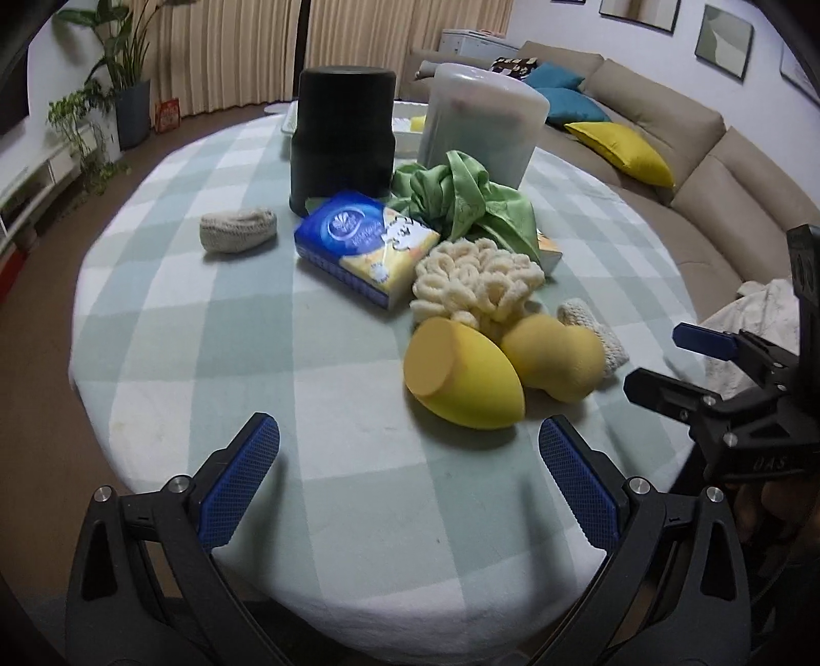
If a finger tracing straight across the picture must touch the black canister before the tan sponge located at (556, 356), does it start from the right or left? left
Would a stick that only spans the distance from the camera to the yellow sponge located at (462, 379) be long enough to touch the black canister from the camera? no
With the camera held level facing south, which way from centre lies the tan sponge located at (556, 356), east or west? west
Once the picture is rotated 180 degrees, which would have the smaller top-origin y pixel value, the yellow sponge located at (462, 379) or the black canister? the yellow sponge
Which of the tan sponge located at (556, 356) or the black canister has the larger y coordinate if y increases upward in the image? the black canister
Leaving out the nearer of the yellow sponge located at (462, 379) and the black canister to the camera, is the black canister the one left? yes
